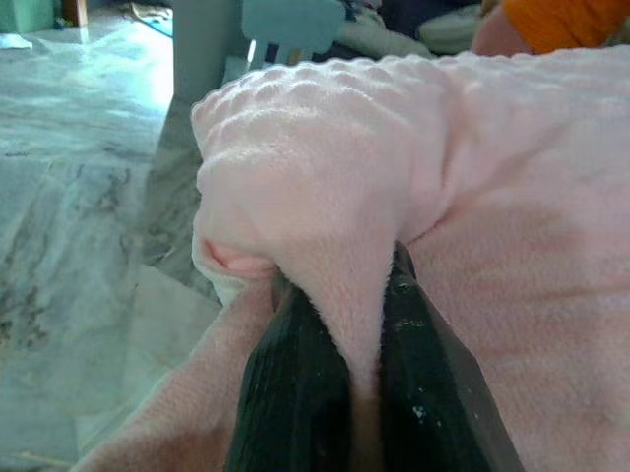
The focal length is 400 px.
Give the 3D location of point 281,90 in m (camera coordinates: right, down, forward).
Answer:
(-0.012, -0.045, 0.121)

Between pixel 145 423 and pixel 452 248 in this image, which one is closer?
pixel 145 423

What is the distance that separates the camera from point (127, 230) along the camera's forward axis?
1151mm

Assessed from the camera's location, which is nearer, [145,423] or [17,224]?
[145,423]

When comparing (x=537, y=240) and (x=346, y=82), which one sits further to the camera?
(x=346, y=82)

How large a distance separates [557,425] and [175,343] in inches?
38.37

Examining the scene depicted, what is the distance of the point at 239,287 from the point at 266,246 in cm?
2.4

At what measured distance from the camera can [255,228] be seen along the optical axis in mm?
80

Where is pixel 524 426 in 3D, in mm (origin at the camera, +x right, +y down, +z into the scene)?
(37, 34, 72)

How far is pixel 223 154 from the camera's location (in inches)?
3.74

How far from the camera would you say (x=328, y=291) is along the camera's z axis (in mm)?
65

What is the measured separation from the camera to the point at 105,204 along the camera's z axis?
1.200 metres

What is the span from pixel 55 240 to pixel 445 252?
119.9 centimetres

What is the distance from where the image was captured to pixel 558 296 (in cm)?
8.8

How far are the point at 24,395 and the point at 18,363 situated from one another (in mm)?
75

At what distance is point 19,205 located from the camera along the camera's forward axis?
1.101 meters

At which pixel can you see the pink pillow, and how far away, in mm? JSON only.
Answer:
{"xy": [412, 176], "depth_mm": 103}

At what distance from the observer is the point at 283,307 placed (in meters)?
0.068
